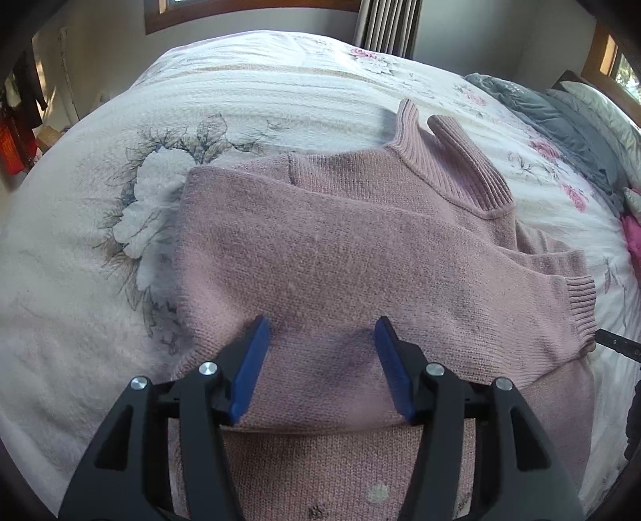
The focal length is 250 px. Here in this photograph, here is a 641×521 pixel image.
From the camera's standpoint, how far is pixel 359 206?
0.506 feet

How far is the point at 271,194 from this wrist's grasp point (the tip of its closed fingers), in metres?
0.083

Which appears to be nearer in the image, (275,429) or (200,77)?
(275,429)

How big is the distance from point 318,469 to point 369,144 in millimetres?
255

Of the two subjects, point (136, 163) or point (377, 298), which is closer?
point (377, 298)

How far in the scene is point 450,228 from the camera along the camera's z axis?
0.519 ft

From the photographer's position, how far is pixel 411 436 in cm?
10.3

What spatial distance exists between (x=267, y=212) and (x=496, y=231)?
0.730 feet

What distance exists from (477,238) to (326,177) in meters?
0.126

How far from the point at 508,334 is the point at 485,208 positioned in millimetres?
141

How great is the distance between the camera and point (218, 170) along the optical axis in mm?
141

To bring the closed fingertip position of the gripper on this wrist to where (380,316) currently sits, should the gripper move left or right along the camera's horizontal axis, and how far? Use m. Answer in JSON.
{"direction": "right", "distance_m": 0.028}

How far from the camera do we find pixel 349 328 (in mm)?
121

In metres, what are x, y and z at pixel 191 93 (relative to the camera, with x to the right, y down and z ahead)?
(-0.170, -0.221, 0.228)

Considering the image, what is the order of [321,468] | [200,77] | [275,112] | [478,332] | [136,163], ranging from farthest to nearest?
[200,77] → [275,112] → [136,163] → [478,332] → [321,468]

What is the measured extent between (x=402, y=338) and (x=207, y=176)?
0.150 meters

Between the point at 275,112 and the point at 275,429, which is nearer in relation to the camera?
the point at 275,429

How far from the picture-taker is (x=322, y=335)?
0.118 m

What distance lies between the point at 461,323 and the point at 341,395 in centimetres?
8.1

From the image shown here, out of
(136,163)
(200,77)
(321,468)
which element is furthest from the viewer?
(200,77)

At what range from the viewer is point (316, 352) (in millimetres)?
114

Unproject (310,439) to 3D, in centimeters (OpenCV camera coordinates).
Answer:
(-0.6, 8.6, 9.8)

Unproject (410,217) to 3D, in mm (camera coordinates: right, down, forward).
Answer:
(59, -32, 156)

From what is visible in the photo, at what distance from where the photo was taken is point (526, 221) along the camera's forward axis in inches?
9.32

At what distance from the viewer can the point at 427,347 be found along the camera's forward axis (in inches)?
4.56

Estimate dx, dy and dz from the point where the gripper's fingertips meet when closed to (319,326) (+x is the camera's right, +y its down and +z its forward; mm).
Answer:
(-1, -3, -11)

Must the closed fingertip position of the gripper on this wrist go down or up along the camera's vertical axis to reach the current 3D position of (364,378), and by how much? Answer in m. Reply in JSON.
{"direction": "down", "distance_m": 0.021}
